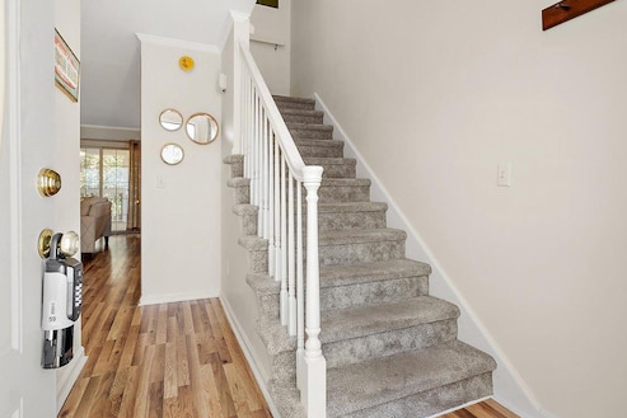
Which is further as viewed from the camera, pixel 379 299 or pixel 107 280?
pixel 107 280

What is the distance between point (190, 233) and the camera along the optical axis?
135 inches

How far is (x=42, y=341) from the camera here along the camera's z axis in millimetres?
733

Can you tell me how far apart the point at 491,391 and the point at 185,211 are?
110 inches

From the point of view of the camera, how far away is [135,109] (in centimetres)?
605

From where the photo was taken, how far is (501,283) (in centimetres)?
180

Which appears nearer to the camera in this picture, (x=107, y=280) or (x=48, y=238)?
(x=48, y=238)

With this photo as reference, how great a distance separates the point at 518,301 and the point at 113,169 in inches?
350

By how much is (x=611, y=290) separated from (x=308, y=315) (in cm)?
119

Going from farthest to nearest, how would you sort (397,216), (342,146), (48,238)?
(342,146) → (397,216) → (48,238)

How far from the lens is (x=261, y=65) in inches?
201

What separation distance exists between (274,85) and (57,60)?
3.69 meters

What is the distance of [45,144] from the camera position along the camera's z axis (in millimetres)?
742

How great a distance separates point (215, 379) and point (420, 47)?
2.45 m

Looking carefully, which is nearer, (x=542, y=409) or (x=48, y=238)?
(x=48, y=238)

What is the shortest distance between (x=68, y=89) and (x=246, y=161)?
3.64 ft

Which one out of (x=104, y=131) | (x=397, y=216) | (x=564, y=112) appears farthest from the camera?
(x=104, y=131)

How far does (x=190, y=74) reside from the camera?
11.0ft

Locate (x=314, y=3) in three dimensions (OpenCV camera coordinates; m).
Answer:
(0.02, -2.55, 4.24)

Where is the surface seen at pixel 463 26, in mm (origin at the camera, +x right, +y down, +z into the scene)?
(875, -1067, 1977)

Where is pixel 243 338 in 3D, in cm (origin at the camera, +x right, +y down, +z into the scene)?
(-46, 86, 242)

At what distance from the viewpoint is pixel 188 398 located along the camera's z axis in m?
1.88

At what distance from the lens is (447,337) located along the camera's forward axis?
2042 mm
